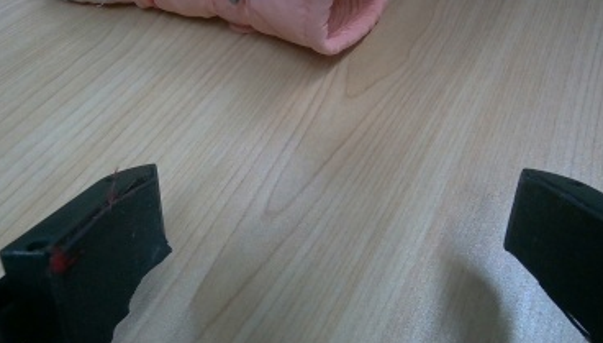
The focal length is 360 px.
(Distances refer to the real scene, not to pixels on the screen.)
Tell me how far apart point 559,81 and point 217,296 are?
0.150 metres

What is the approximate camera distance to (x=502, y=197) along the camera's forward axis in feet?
0.377

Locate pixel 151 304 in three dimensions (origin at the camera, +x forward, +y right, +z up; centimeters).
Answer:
(10.6, -4.5, -4.0)

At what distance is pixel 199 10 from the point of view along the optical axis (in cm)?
16.7

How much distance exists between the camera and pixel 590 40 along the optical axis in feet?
0.492

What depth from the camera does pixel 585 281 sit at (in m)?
0.069

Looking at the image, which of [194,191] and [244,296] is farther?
[194,191]

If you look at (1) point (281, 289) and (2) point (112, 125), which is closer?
(1) point (281, 289)

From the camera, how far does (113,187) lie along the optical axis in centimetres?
7.4

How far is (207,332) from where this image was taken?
0.101 m

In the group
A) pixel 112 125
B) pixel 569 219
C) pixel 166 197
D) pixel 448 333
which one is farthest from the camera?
pixel 112 125

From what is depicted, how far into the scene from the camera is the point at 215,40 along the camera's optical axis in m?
0.170

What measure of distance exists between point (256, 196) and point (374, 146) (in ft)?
0.151

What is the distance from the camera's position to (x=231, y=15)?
0.159 metres

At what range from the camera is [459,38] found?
157 millimetres

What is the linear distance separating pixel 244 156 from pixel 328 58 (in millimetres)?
61

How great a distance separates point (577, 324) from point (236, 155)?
107 millimetres

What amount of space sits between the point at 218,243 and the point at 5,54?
0.161m

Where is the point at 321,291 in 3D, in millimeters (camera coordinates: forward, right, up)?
(104, 6, -35)

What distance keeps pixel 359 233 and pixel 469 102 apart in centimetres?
7.0

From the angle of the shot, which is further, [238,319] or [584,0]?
[584,0]

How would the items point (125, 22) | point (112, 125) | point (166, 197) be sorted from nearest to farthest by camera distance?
point (166, 197)
point (112, 125)
point (125, 22)

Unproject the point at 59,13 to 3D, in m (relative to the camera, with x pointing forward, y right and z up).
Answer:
(0.194, -0.133, 0.087)
